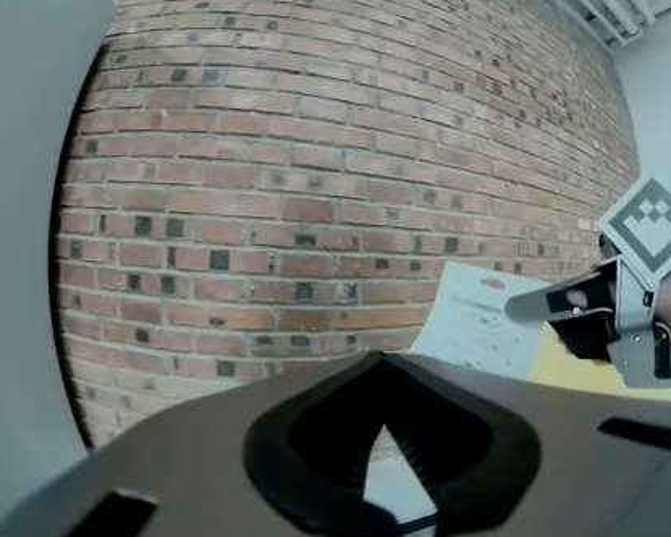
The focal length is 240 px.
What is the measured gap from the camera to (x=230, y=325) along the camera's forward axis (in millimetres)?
515

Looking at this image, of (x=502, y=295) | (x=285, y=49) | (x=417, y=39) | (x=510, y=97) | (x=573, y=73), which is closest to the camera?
(x=502, y=295)

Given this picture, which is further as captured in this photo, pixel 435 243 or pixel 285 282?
pixel 435 243

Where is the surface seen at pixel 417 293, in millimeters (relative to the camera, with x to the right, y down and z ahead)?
(199, 64, 571)

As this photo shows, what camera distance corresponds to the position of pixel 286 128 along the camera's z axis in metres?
0.485

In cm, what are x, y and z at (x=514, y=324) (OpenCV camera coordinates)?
(18.2, 6.4, 21.0)

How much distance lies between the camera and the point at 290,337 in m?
0.537

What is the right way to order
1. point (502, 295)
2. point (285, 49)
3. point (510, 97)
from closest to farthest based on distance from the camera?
point (502, 295)
point (285, 49)
point (510, 97)

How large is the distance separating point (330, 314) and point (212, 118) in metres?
0.504

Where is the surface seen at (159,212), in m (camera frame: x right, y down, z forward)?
(-0.377, -0.107, 0.468)

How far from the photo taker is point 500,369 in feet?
0.699

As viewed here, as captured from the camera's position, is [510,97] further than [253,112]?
Yes

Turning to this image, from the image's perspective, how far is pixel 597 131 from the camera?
2.143 ft

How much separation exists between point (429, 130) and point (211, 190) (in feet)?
1.767

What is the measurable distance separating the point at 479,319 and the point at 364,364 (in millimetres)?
205

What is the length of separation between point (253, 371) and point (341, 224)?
382 mm

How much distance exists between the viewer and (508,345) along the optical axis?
21.4cm

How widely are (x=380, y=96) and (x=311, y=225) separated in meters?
0.367

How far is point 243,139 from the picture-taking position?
1.563 feet

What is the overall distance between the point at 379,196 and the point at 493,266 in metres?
0.394

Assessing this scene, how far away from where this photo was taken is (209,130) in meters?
0.463

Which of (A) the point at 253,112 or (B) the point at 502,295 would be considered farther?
(A) the point at 253,112

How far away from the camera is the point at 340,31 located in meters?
0.467
